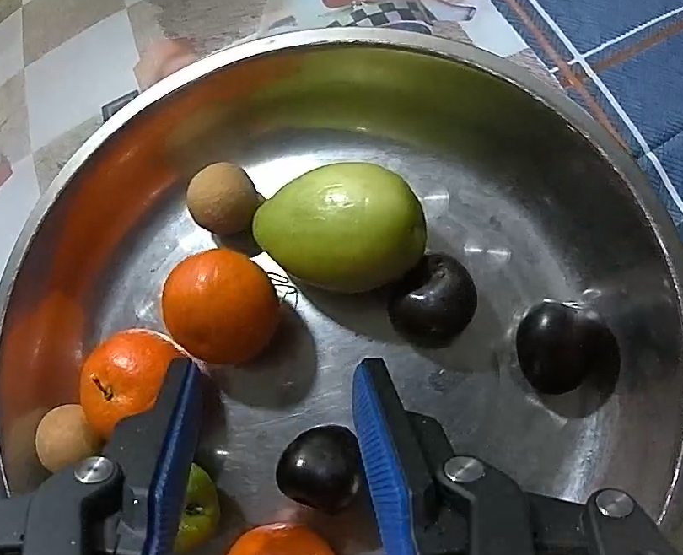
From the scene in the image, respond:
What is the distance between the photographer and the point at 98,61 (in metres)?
0.220

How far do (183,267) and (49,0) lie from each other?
0.226 meters

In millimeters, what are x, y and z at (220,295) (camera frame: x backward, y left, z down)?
(-147, 35, 5)

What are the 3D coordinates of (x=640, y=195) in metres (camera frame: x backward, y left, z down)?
(-0.137, -0.091, -0.023)

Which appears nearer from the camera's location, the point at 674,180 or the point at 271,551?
the point at 271,551

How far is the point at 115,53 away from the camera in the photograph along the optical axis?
219 millimetres

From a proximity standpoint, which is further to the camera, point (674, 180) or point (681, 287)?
point (674, 180)

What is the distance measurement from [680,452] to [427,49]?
148mm

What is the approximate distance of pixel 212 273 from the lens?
0.486 ft

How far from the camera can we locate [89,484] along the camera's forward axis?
0.073m

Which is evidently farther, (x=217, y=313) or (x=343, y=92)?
(x=343, y=92)

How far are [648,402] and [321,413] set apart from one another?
0.348 ft

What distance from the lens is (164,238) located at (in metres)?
0.190

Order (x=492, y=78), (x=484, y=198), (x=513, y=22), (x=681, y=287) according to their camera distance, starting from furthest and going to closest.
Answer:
(x=513, y=22) > (x=484, y=198) > (x=492, y=78) > (x=681, y=287)

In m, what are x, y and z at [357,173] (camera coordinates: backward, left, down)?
(-0.148, -0.005, -0.030)

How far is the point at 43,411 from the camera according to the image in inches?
6.47

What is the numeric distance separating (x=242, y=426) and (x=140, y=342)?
0.046m

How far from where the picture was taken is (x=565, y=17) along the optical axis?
19.2 centimetres

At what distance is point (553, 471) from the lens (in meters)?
0.150

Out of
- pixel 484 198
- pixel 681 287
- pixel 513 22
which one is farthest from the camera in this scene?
pixel 513 22

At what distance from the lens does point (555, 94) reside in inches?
5.85

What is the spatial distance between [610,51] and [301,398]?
0.188 meters

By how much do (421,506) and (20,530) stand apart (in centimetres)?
6.5
